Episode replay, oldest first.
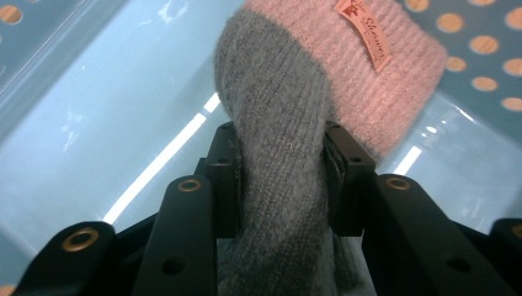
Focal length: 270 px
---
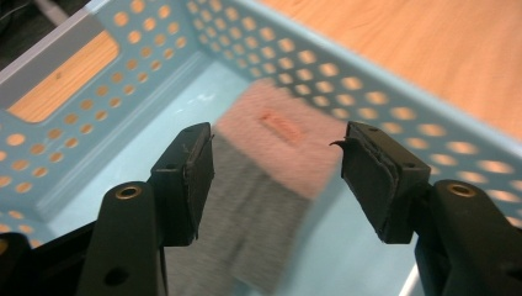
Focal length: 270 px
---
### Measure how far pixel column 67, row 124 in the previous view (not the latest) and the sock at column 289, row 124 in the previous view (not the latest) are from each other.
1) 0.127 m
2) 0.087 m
1)

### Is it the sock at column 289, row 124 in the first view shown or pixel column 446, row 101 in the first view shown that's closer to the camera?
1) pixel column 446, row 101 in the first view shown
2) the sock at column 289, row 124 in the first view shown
2)

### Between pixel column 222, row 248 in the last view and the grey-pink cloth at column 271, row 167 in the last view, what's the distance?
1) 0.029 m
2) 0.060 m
2)

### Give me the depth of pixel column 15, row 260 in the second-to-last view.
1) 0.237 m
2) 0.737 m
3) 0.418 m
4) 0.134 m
4)

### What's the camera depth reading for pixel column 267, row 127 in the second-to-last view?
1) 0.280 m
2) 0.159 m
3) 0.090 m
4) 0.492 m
3)

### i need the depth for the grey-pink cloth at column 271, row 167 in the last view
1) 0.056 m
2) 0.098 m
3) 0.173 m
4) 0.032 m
3)

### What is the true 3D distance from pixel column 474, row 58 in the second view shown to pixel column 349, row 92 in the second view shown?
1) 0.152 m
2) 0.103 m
1)

